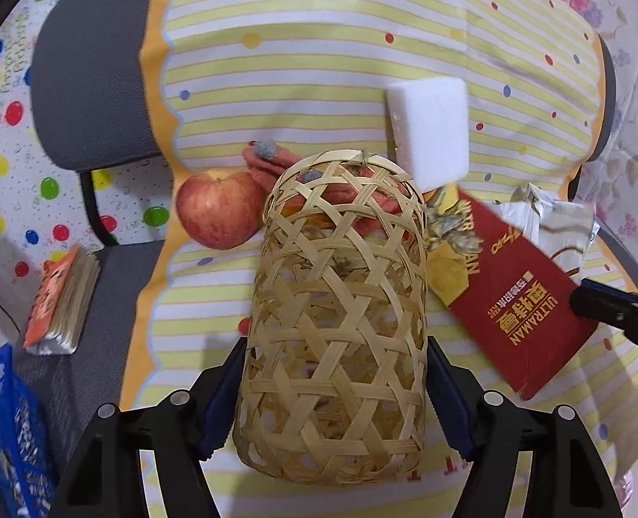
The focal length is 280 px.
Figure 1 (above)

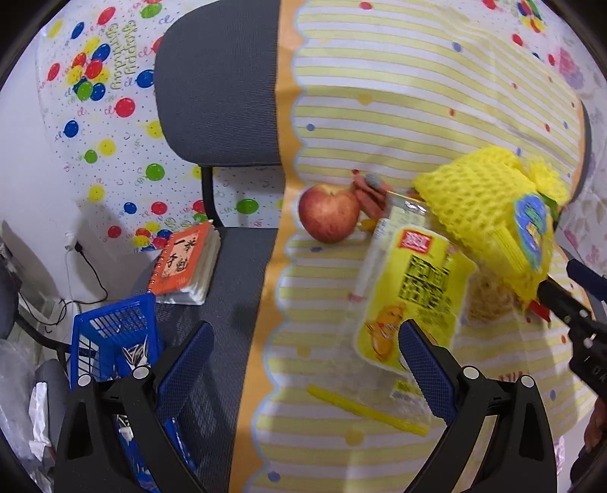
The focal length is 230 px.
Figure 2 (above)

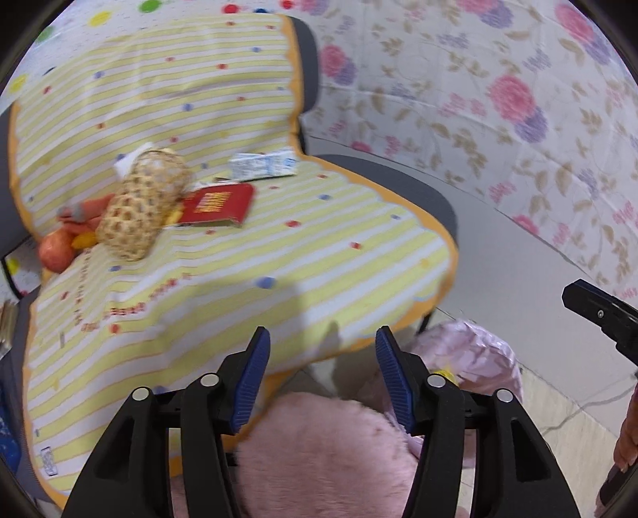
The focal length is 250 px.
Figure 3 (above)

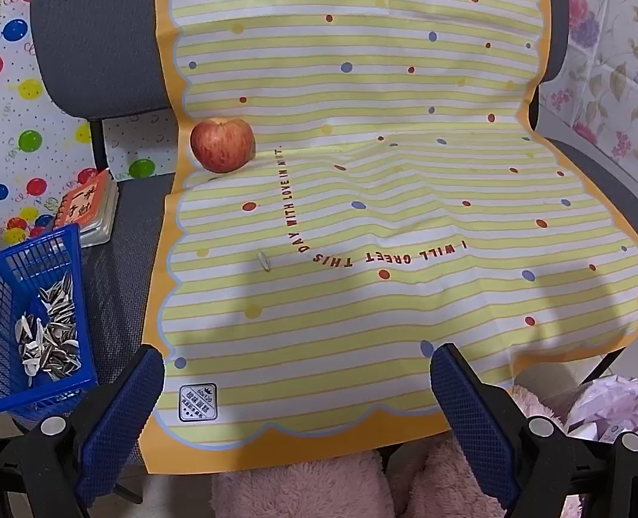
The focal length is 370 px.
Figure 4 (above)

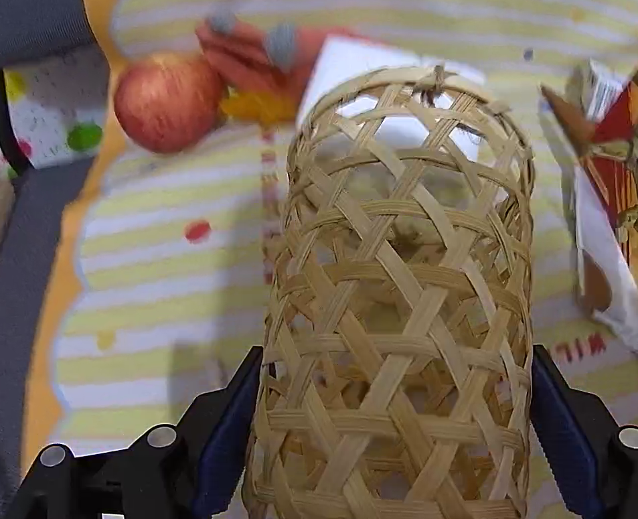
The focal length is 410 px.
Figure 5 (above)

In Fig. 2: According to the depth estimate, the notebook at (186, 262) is 24.2 centimeters from the camera.
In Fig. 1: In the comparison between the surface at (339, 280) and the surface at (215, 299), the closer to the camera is the surface at (339, 280).
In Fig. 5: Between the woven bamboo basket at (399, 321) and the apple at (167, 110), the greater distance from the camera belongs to the apple.
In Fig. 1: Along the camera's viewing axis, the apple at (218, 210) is 20.7 centimeters out.
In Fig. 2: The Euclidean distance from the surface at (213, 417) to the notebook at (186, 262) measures 16.7 centimeters.
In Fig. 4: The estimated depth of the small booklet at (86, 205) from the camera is 36.5 centimeters.
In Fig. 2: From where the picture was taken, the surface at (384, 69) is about 18.6 centimeters away.
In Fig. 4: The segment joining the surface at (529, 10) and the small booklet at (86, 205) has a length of 69.0 centimeters.
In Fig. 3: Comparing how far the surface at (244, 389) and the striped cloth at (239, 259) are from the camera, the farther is the striped cloth at (239, 259).
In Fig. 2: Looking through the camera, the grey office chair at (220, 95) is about 22.6 centimeters away.
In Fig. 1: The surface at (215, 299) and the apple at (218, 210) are 6.9 centimeters apart.
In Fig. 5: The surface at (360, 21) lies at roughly 27.1 centimeters from the camera.
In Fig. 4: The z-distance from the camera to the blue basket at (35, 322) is 26.3 centimeters.
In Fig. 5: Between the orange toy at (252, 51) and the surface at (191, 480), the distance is 24.7 centimeters.
